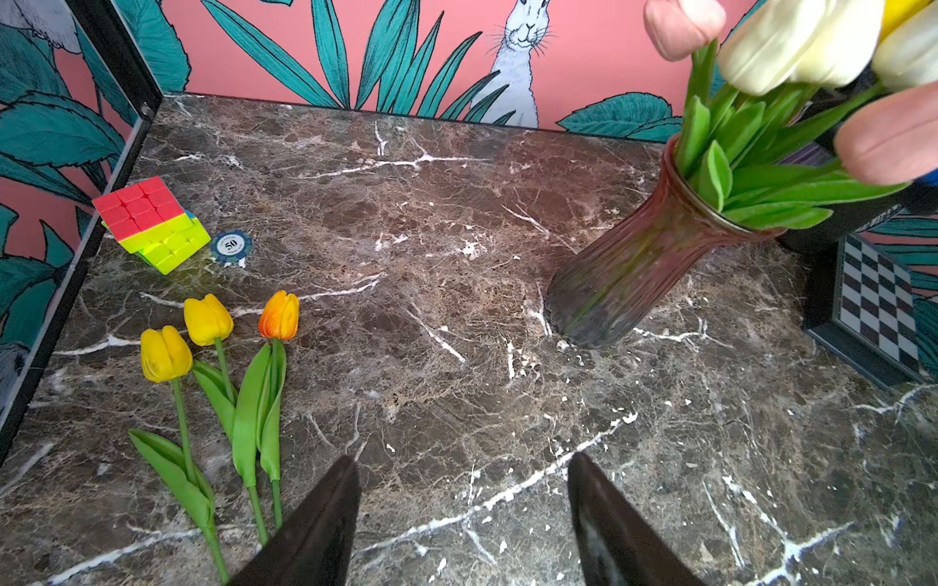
Prompt: If the colour cube at pixel (x=154, y=228) is pushed straight away from the ribbed brown vase, which way does the colour cube at pixel (x=154, y=228) slide in the image, right or left?
Response: Left

Prompt: If a robot used the colour cube at pixel (x=154, y=228)'s position as its estimate of where the ribbed brown vase is, which way would that estimate be off in the image, right or left?
Response: Left

